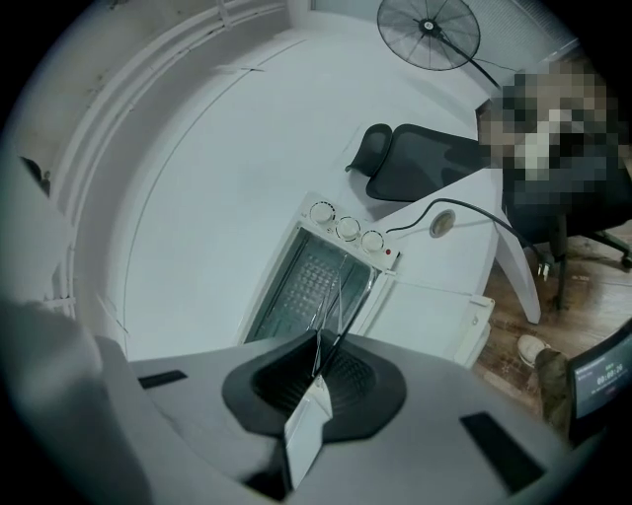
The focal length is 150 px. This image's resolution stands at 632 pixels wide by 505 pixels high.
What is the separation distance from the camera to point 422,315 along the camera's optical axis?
197mm

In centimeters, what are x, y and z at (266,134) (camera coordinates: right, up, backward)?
(-30.0, 69.5, -68.4)

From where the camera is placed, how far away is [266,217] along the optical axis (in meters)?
0.689

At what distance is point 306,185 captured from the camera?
2.287 ft

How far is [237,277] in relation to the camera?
2.254ft

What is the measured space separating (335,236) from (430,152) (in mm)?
634

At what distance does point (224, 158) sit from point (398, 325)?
105.9 cm

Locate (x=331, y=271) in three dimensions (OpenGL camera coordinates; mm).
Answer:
(47, -59, -560)

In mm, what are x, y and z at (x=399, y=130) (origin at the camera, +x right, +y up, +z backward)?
(406, 635, -564)

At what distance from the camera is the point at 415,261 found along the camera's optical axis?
0.911 ft

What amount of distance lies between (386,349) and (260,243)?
0.707m

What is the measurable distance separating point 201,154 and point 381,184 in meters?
1.036

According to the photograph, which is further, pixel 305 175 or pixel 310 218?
pixel 305 175

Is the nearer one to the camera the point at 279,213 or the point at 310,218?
the point at 310,218

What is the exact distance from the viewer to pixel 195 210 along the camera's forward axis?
26.41 inches

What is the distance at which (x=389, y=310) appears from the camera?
27.8cm

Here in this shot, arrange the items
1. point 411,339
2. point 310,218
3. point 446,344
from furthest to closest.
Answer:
1. point 310,218
2. point 411,339
3. point 446,344

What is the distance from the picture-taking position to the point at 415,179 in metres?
0.484

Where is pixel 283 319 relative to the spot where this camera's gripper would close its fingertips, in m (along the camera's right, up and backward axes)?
(-0.129, -0.193, -0.442)

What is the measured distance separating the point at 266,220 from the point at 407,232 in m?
0.602

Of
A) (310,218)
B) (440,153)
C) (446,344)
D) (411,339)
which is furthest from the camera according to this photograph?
(440,153)

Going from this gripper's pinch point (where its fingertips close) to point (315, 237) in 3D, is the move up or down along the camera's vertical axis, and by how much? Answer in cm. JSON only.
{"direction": "up", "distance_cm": 9.6}

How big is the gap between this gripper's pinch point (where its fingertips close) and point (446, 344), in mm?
175

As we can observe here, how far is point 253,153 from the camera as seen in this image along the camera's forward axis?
2.238 ft

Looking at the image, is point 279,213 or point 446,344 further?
point 279,213

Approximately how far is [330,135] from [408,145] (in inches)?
16.51

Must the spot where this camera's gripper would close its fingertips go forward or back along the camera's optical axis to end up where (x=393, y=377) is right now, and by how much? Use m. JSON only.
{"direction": "back", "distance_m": 0.060}
